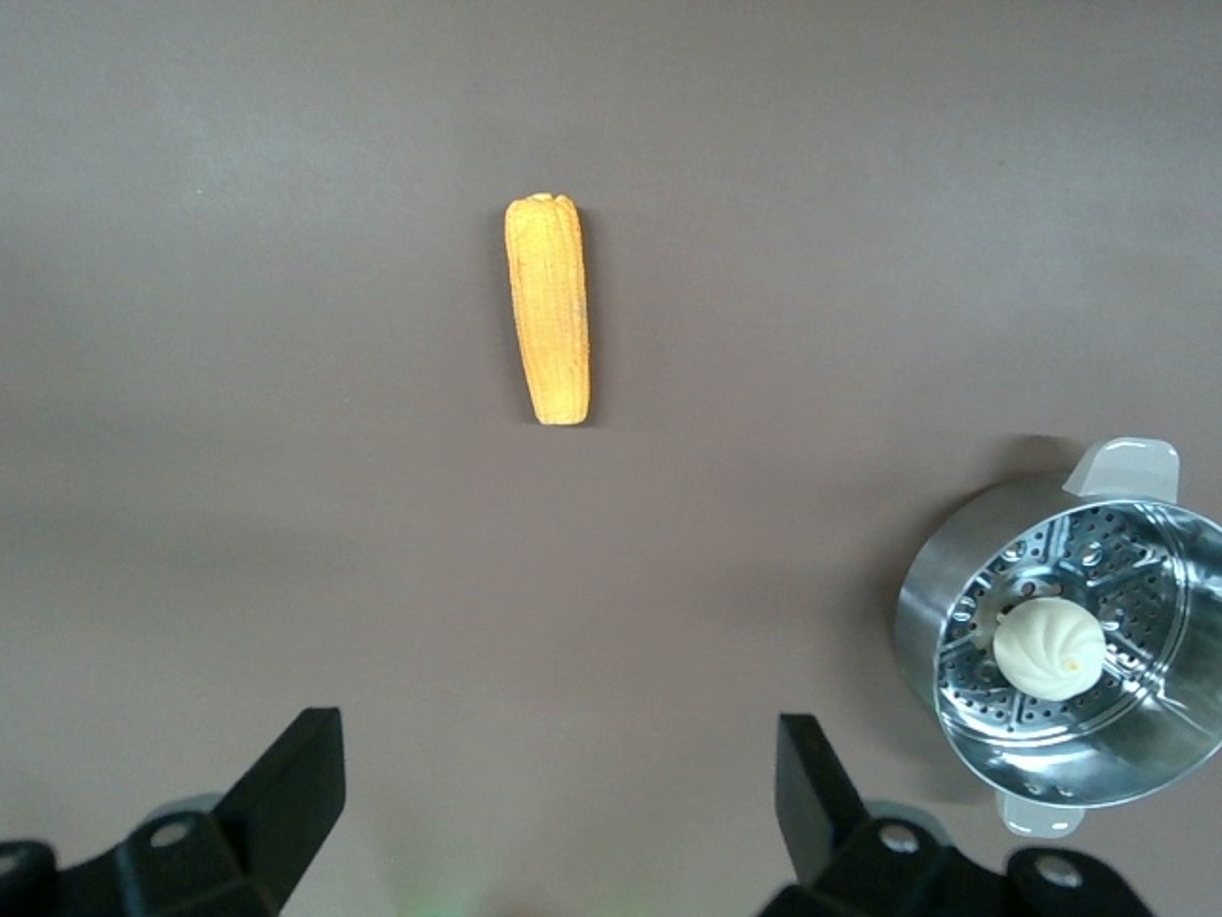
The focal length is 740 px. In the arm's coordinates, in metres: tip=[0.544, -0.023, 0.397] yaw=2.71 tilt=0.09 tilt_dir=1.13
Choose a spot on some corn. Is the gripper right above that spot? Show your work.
Corn: pixel (541, 220)
Spot straight below the gripper: (596, 434)
Error right in the image ≈ -0.033 m
Error up in the image ≈ 0.149 m
Image right, in the arm's axes = (cos(yaw), sin(yaw)) = (cos(2.71), sin(2.71)) = (-0.908, 0.418)
Image up, in the arm's axes = (-sin(yaw), cos(yaw)) = (-0.418, -0.908)
Move = error right * image right + error up * image up = -0.033 * (-0.908, 0.418) + 0.149 * (-0.418, -0.908) = (-0.032, -0.149) m
Goal = tip + move = (0.544, -0.023) + (-0.032, -0.149) = (0.512, -0.172) m
Length of the move = sqrt((-0.032)^2 + (-0.149)^2) = 0.152 m
Lined up (within 0.02 m)? 0.152 >= 0.02, so no
